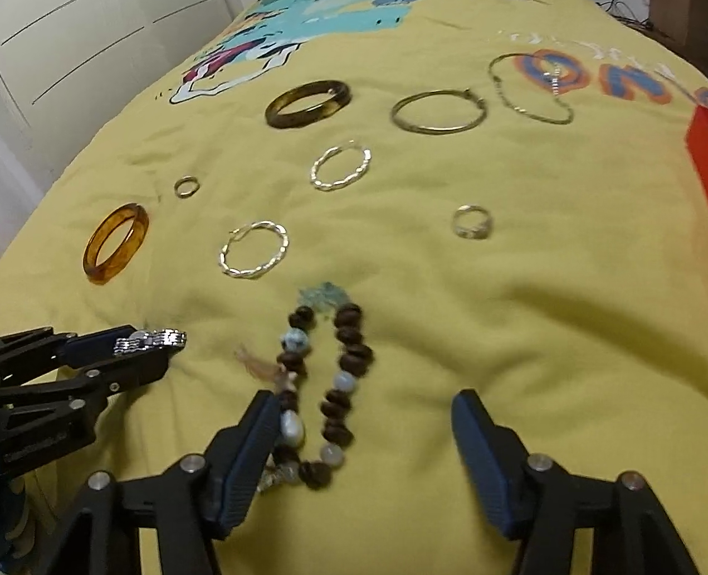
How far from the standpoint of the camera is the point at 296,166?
0.695ft

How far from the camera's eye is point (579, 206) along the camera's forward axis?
140mm

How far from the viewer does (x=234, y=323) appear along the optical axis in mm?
151

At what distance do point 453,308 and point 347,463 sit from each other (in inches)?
2.74

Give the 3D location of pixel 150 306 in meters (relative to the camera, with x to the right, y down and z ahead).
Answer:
(-0.122, 0.010, 0.178)

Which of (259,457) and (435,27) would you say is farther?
(435,27)

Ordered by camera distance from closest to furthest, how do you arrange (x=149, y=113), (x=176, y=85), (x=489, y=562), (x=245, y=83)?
(x=489, y=562), (x=245, y=83), (x=149, y=113), (x=176, y=85)

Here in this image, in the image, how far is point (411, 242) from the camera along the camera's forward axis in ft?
0.497

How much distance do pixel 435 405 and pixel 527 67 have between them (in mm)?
322

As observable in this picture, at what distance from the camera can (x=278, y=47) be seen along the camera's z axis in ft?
1.478

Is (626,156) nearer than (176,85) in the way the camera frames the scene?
Yes

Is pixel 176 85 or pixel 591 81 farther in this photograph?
pixel 176 85

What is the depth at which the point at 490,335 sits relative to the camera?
118mm

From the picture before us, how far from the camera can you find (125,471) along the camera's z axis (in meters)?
0.120

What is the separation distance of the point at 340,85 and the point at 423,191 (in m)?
0.169

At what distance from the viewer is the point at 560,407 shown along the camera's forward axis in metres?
0.100

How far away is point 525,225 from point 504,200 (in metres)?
0.019

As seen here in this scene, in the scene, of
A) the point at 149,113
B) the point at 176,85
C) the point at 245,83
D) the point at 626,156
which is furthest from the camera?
the point at 176,85

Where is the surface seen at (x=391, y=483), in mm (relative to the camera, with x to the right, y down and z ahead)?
(12, 63, 96)

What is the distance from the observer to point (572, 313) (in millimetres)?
115

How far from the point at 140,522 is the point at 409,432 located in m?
0.087

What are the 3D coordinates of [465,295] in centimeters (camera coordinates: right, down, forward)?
(4.4, 0.3, 12.9)

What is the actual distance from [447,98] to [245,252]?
0.606ft
